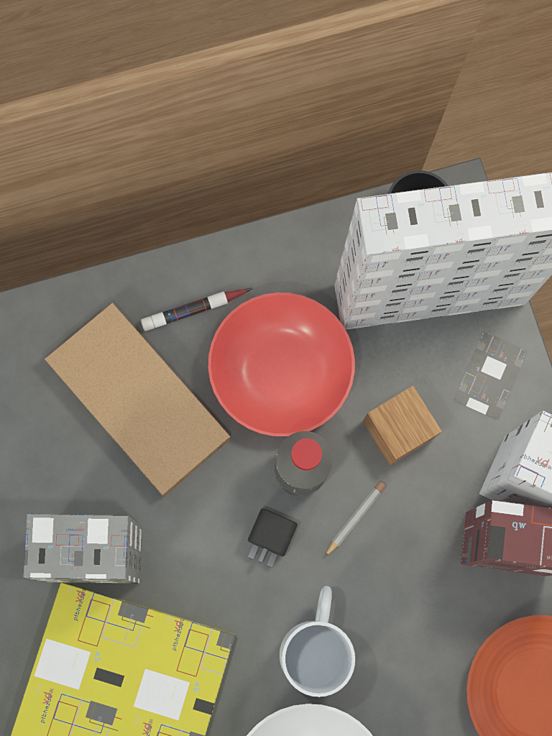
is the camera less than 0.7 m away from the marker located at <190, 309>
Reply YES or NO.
NO
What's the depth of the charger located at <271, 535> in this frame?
1.32 m
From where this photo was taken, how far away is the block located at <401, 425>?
1.33 m
